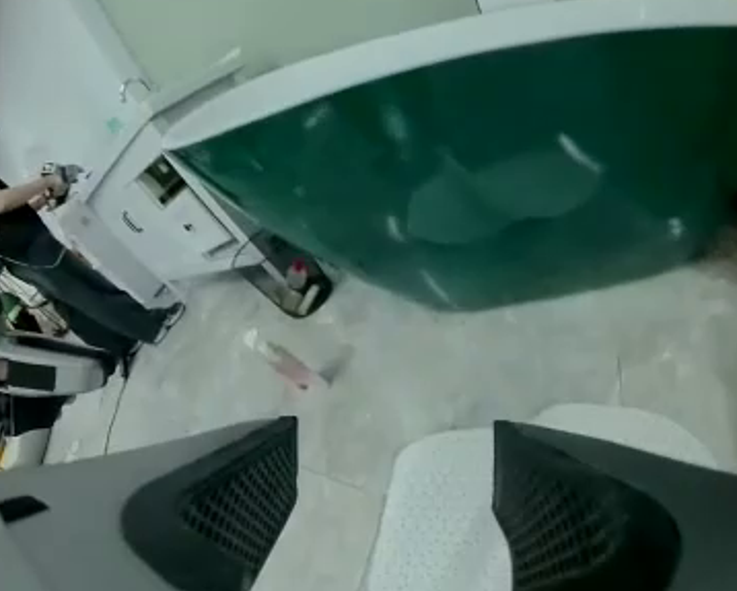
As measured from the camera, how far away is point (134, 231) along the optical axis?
1229 millimetres

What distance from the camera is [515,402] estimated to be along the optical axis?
0.531 metres

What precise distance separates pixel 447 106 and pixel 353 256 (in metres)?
0.343

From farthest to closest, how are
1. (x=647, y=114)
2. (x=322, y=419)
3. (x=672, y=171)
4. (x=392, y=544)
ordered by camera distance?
(x=322, y=419), (x=392, y=544), (x=672, y=171), (x=647, y=114)

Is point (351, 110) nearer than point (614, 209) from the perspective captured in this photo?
Yes

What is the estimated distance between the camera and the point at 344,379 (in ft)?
2.530

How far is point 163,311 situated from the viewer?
1470 millimetres

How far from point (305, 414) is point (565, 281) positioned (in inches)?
26.40

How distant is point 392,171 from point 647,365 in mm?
555

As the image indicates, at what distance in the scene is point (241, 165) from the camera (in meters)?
0.433

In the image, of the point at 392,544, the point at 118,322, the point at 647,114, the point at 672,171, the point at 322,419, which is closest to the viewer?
the point at 647,114

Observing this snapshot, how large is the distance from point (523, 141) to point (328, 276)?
31.73 inches

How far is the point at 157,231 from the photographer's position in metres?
1.162

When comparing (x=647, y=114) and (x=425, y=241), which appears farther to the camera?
(x=425, y=241)

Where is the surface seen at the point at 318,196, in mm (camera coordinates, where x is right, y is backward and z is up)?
(-79, -461, 151)

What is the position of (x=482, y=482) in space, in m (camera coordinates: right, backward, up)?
(0.186, -0.467, -0.320)

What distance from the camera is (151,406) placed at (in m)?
1.146

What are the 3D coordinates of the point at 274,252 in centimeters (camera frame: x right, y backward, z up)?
(-32.6, -105.7, 14.7)

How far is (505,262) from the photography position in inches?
20.75

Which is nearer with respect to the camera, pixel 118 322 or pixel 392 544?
pixel 392 544

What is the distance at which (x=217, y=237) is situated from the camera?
3.348ft

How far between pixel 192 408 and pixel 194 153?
89.9 cm

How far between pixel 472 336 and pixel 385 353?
0.216 metres
